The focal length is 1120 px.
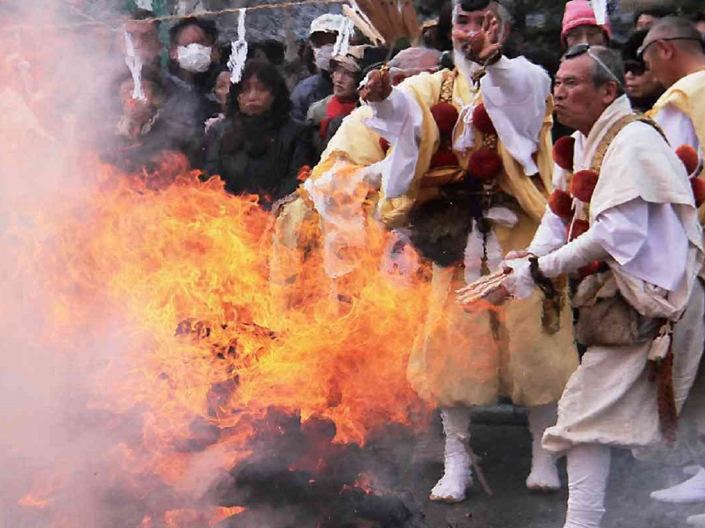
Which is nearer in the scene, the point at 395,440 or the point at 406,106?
the point at 406,106

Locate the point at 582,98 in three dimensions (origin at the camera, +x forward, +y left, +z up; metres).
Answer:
(4.68, -0.96, 0.69)

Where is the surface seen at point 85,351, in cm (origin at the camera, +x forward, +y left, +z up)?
(572, 136, -45)

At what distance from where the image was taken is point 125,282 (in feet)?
18.2

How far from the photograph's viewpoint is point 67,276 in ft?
19.5

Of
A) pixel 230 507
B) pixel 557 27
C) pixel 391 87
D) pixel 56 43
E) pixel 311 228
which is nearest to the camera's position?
pixel 230 507

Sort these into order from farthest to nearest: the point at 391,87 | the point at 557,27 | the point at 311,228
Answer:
the point at 557,27 > the point at 311,228 > the point at 391,87

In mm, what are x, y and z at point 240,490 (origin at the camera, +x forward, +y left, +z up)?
(4677, 465, -946)

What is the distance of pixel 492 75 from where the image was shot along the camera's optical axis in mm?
5488

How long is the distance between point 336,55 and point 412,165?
7.51ft

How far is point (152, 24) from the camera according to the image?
9.15 m

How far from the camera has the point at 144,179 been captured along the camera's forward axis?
7.58 m

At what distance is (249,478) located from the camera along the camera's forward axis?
4.68 metres

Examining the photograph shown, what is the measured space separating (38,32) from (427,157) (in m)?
3.51

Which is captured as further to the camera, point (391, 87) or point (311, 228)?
point (311, 228)

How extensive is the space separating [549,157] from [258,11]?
25.0 feet

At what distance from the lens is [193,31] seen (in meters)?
9.05

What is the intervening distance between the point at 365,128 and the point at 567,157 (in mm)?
1608

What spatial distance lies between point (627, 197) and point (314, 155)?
3.60m

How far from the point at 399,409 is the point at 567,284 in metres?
1.20

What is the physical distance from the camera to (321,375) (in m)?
5.26

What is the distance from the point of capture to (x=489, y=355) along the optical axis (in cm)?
593

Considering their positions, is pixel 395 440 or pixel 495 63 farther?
pixel 395 440
